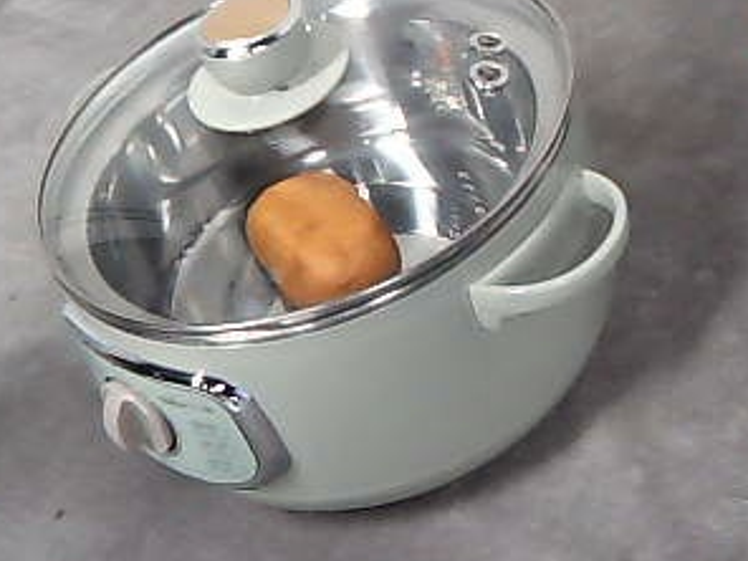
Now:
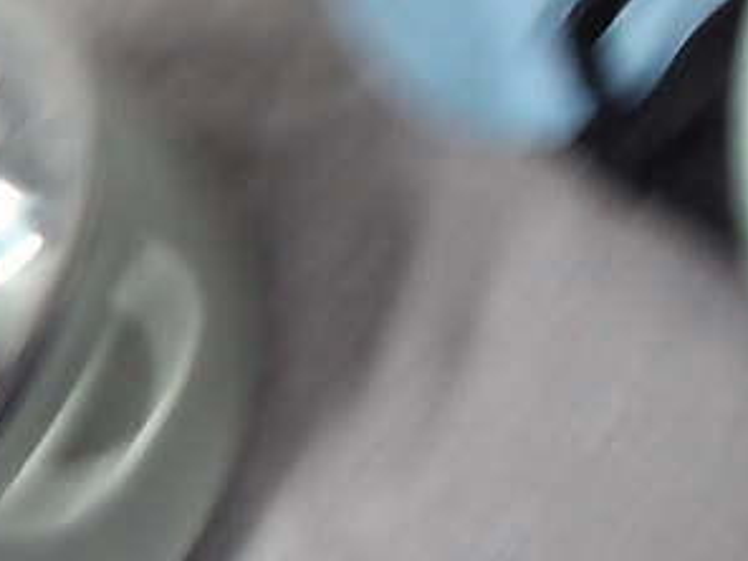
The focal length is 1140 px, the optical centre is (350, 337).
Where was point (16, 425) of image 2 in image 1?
[505, 237]
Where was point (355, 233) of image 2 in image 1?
[696, 253]
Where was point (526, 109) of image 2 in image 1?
out of view
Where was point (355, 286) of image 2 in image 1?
[691, 288]
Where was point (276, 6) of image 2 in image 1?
[652, 98]
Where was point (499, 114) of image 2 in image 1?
out of view
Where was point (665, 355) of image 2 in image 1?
out of view
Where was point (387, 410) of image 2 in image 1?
[707, 373]
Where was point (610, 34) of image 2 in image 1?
out of view
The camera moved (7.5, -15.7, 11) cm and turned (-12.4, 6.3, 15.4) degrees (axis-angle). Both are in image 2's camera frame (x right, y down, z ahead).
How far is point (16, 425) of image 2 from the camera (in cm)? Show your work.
In image 1: (505, 237)
Lens distortion: small
Without the rotation = (505, 237) rotated by (12.4, -6.3, -15.4) degrees = (317, -39)
Shift in y = -39 - 425 = -464 px
Pixels from centre = -39 - 337 = -376 px
Depth = (focal length * move down - pixels from centre * move ahead) / shift = (1140 * (-15.7) - (-376) * 11) / (-464) = (-17898 - (-4136)) / (-464) = -13762 / (-464) = 29.7 cm
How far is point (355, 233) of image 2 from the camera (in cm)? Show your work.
In image 1: (696, 253)
Lens distortion: small
Without the rotation = (696, 253) rotated by (12.4, -6.3, -15.4) degrees = (509, -71)
Shift in y = -71 - 233 = -304 px
Pixels from centre = -71 - 337 = -408 px
Depth = (focal length * move down - pixels from centre * move ahead) / shift = (1140 * (-15.7) - (-408) * 11) / (-304) = (-17898 - (-4488)) / (-304) = -13410 / (-304) = 44.1 cm
